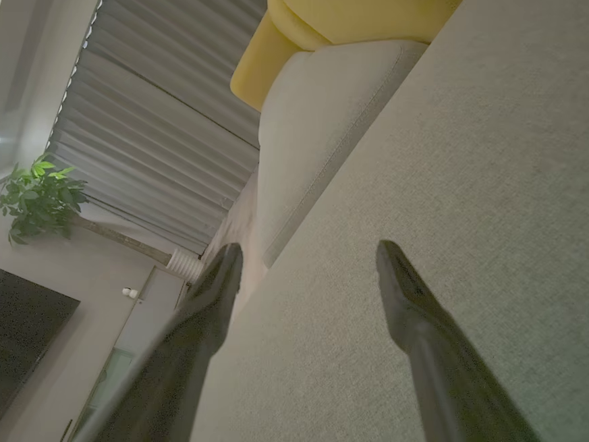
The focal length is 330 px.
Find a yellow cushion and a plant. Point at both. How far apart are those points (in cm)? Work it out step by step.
Yellow cushion: at (269, 51), depth ≈ 266.6 cm
Plant: at (42, 196), depth ≈ 309.6 cm
Offset in the image plane ≈ 247.8 cm
Depth offset = 309.6 − 266.6 = 43.0 cm
Straight-line distance = √(offset in the image plane² + depth offset²) = √(247.8² + 43.0²) = 251.5 cm
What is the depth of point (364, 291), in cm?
25.6
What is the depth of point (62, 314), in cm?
262.2
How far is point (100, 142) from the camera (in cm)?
375.1
